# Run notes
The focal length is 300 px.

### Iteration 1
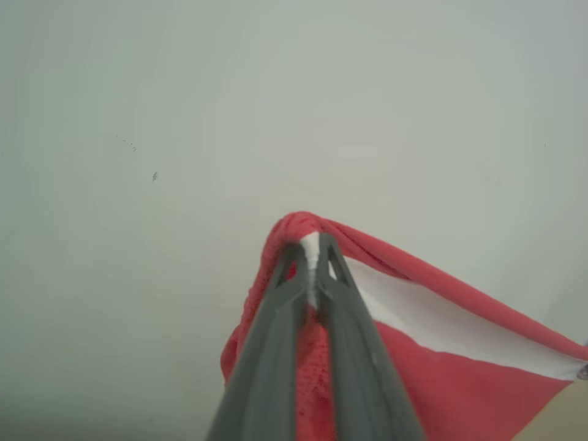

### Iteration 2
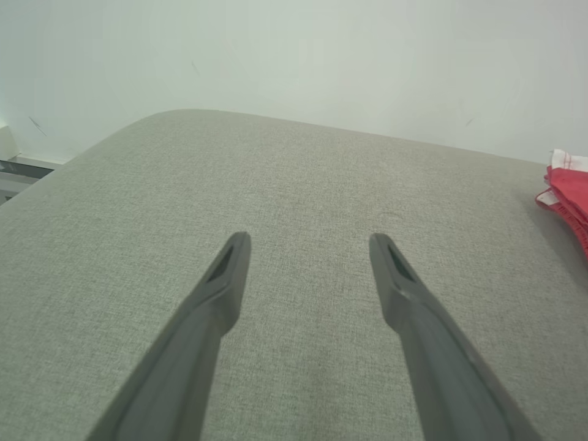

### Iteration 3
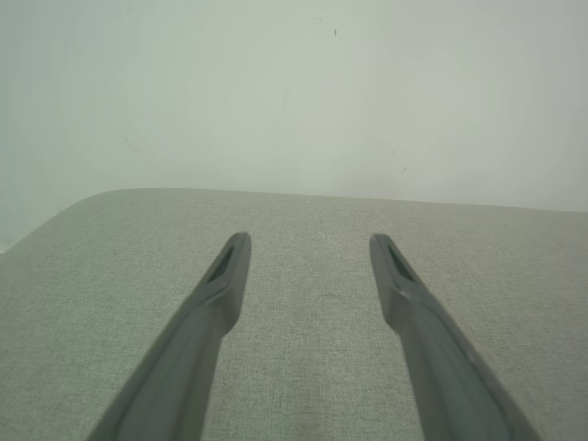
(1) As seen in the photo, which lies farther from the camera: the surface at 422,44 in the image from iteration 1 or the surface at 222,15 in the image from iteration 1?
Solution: The surface at 422,44 in the image from iteration 1, by depth.
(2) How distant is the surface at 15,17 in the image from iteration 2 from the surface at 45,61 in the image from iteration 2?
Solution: It comes to 9.4 centimeters.
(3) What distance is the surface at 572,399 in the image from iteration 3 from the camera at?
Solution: 19.4 centimeters or so.
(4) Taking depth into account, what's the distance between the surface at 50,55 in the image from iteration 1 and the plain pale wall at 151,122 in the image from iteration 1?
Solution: Around 9.4 centimeters, point to point.
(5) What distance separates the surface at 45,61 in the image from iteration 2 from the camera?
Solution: The camera is 66.7 centimeters from the surface at 45,61 in the image from iteration 2.
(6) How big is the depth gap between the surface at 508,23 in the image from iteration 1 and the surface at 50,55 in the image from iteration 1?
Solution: It's 14.4 centimeters deeper.
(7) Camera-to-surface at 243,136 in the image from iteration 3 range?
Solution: Maybe 61.9 centimeters.
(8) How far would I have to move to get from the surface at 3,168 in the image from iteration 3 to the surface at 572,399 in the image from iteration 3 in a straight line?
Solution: approx 98.6 centimeters
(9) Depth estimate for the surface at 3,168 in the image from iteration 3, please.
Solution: Roughly 64.1 centimeters from the viewpoint.
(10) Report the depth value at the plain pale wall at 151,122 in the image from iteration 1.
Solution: The camera is 30.6 centimeters from the plain pale wall at 151,122 in the image from iteration 1.
